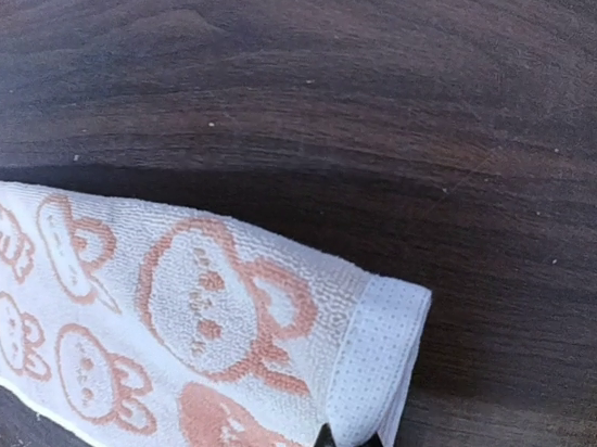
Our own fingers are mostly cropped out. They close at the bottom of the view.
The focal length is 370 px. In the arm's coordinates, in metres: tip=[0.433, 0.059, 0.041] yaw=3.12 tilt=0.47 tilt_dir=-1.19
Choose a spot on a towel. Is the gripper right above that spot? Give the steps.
Towel: pixel (193, 341)
Where the gripper would land: (348, 437)
Offset right in the picture ≈ -0.053 m
Offset up in the picture ≈ 0.023 m
Picture right, in the arm's axes = (cos(yaw), sin(yaw)) = (cos(3.12), sin(3.12)) = (-1.000, 0.022)
Picture up, in the arm's axes = (-sin(yaw), cos(yaw)) = (-0.022, -1.000)
Move = offset right · picture right + offset up · picture up = -0.053 · (-1.000, 0.022) + 0.023 · (-0.022, -1.000) = (0.052, -0.024) m
New position = tip + move = (0.433, 0.059) + (0.052, -0.024) = (0.485, 0.035) m
Distance to move = √(0.052² + (-0.024)²) = 0.057 m
Lined up (within 0.02 m)? 0.057 ≥ 0.02, so no
